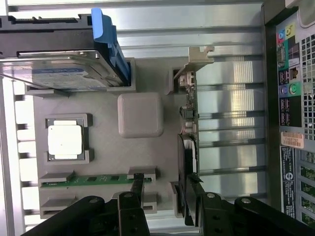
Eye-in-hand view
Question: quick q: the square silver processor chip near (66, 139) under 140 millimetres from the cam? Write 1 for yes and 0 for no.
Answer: 0

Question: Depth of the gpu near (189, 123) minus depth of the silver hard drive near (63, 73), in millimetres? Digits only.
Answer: 35

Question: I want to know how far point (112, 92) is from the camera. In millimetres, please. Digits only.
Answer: 254

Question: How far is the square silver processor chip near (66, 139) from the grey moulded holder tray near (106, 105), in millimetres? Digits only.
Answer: 66

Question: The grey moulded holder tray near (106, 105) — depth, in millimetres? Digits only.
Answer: 261

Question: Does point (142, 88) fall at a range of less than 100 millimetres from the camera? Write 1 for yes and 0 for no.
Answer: 0

